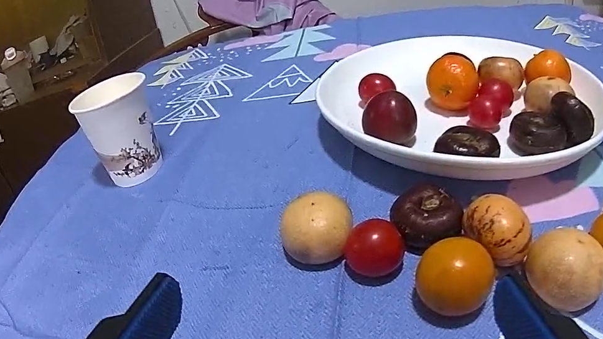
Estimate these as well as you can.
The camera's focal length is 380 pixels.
**Question:** left or right: which way does the purple garment near [268, 4] go to reach the red tomato near [375, 247]?
**Answer:** Right.

**Question:** Is the pale yellow fruit near [316, 227] narrow enough to grasp if the fingers open to 6.7 centimetres? Reply YES or NO.
**Answer:** YES.

**Question:** In this wrist-camera image, is the purple garment near [268, 4] closer to the camera than the white plate near [467, 169] or farther from it?
**Answer:** Farther.

